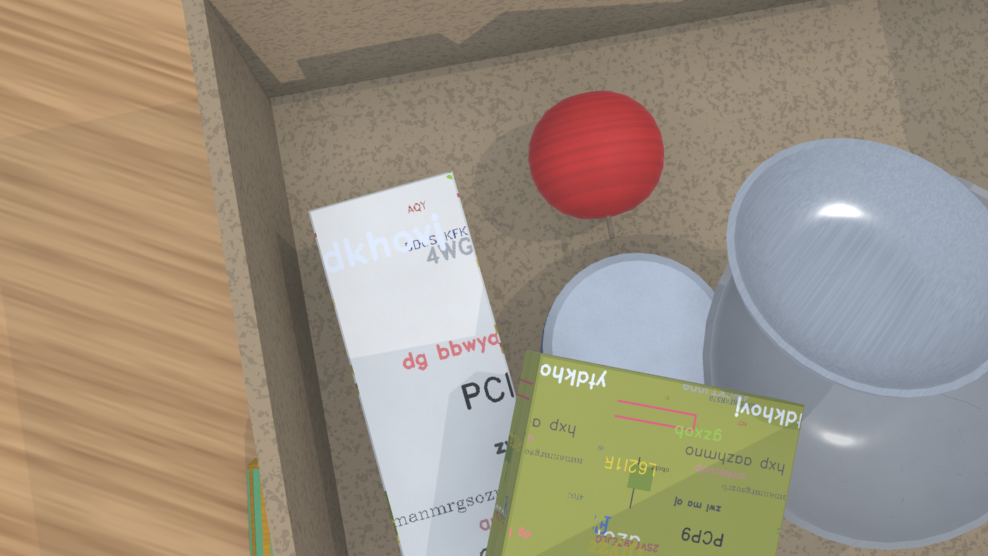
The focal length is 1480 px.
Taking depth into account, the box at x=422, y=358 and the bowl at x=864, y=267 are 179 mm apart.
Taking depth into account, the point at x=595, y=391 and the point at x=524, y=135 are 189 mm apart.
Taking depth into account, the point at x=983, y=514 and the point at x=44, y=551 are 416 mm apart.
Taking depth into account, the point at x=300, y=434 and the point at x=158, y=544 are 138 mm apart.
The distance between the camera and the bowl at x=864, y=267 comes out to 581 mm.
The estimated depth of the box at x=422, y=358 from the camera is 600 mm.
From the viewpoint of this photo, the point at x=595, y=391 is 551 mm away.
